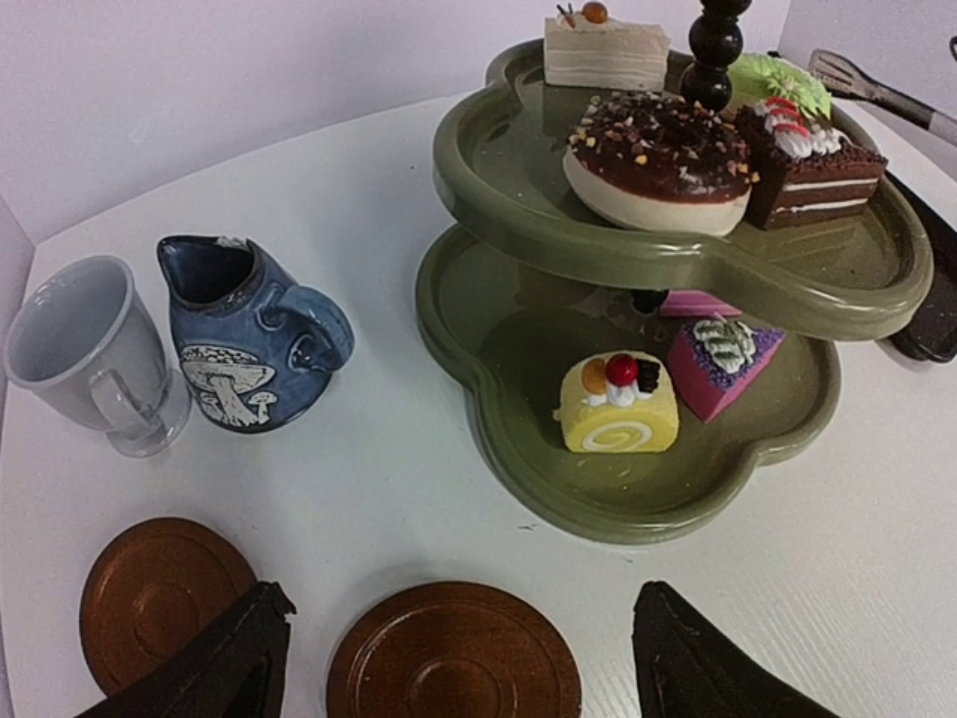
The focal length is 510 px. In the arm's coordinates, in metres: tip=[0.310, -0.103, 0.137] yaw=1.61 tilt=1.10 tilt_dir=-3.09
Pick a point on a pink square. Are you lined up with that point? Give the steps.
Pink square: pixel (722, 359)
Spot straight below the gripper: (466, 655)
Error right in the picture ≈ 0.136 m
Error up in the picture ≈ 0.134 m
Picture right, in the arm's axes = (cos(yaw), sin(yaw)) = (cos(1.61), sin(1.61)) = (-0.039, 0.999)
Picture up, in the arm's axes = (-sin(yaw), cos(yaw)) = (-0.999, -0.039)
Move = error right · picture right + error up · picture up = 0.136 · (-0.039, 0.999) + 0.134 · (-0.999, -0.039) = (-0.139, 0.131) m
Target = tip + move = (0.310, -0.103) + (-0.139, 0.131) = (0.171, 0.028) m
Length of the move = √((-0.139)² + 0.131²) = 0.191 m
Lined up (within 0.02 m)? 0.191 ≥ 0.02, so no
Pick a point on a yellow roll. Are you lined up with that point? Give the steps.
Yellow roll: pixel (616, 404)
Spot straight below the gripper: (466, 655)
Error right in the picture ≈ 0.068 m
Error up in the picture ≈ 0.102 m
Picture right, in the arm's axes = (cos(yaw), sin(yaw)) = (cos(1.61), sin(1.61)) = (-0.039, 0.999)
Picture up, in the arm's axes = (-sin(yaw), cos(yaw)) = (-0.999, -0.039)
Move = error right · picture right + error up · picture up = 0.068 · (-0.039, 0.999) + 0.102 · (-0.999, -0.039) = (-0.105, 0.064) m
Target = tip + move = (0.310, -0.103) + (-0.105, 0.064) = (0.205, -0.039) m
Length of the move = √((-0.105)² + 0.064²) = 0.123 m
Lined up (within 0.02 m)? 0.123 ≥ 0.02, so no
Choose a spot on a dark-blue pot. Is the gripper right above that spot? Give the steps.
Dark-blue pot: pixel (247, 329)
Spot straight below the gripper: (466, 655)
Error right in the picture ≈ -0.105 m
Error up in the picture ≈ 0.133 m
Picture right, in the arm's axes = (cos(yaw), sin(yaw)) = (cos(1.61), sin(1.61)) = (-0.039, 0.999)
Picture up, in the arm's axes = (-sin(yaw), cos(yaw)) = (-0.999, -0.039)
Move = error right · picture right + error up · picture up = -0.105 · (-0.039, 0.999) + 0.133 · (-0.999, -0.039) = (-0.129, -0.110) m
Target = tip + move = (0.310, -0.103) + (-0.129, -0.110) = (0.181, -0.213) m
Length of the move = √((-0.129)² + (-0.110)²) = 0.170 m
Lined up (within 0.02 m)? 0.170 ≥ 0.02, so no
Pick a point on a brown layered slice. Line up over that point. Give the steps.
Brown layered slice: pixel (808, 150)
Spot straight below the gripper: (466, 655)
Error right in the picture ≈ 0.121 m
Error up in the picture ≈ 0.128 m
Picture right, in the arm's axes = (cos(yaw), sin(yaw)) = (cos(1.61), sin(1.61)) = (-0.039, 0.999)
Picture up, in the arm's axes = (-sin(yaw), cos(yaw)) = (-0.999, -0.039)
Move = error right · picture right + error up · picture up = 0.121 · (-0.039, 0.999) + 0.128 · (-0.999, -0.039) = (-0.133, 0.116) m
Target = tip + move = (0.310, -0.103) + (-0.133, 0.116) = (0.177, 0.013) m
Length of the move = √((-0.133)² + 0.116²) = 0.176 m
Lined up before moving (within 0.02 m)? 0.176 ≥ 0.02, so no
